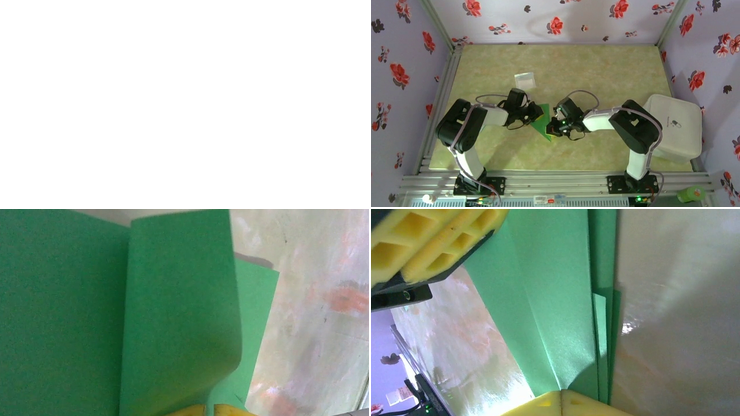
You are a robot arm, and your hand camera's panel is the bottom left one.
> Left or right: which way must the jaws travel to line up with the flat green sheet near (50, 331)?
That's left.
